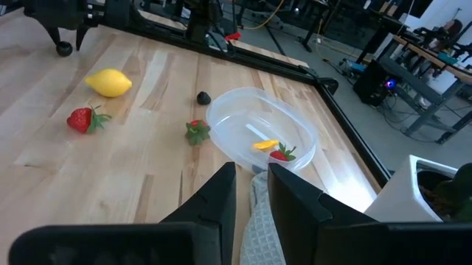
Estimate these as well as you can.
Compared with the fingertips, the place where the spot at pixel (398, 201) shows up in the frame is lower.
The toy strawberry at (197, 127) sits 246 mm from the gripper's fingertips.
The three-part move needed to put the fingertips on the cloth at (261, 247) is 13 mm to the right, 122 mm down and 74 mm forward.
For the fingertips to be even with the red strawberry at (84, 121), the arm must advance 183 mm.
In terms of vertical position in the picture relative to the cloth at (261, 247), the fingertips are further up.
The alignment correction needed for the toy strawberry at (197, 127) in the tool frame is 66 mm to the left and 60 mm down.
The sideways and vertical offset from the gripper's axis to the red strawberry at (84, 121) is 196 mm to the left and 35 mm down.
